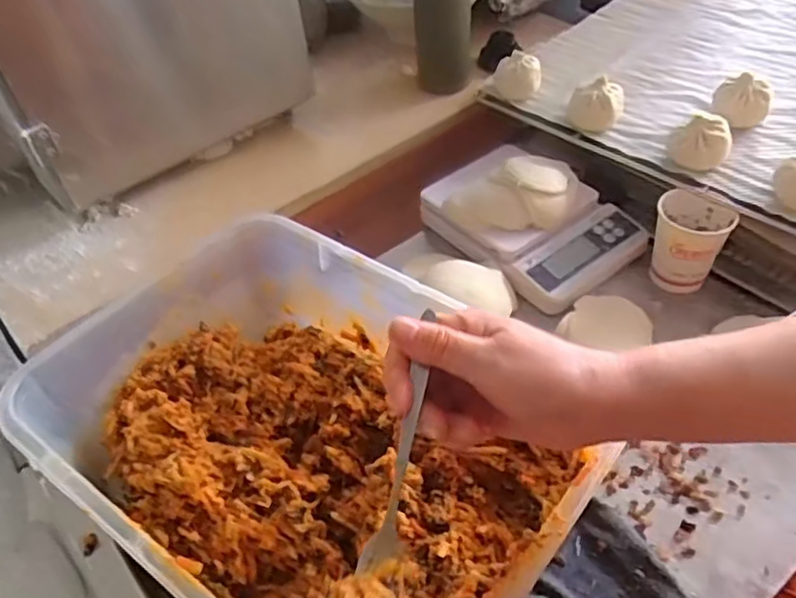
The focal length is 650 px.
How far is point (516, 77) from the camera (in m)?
0.755
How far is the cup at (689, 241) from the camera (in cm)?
65.2
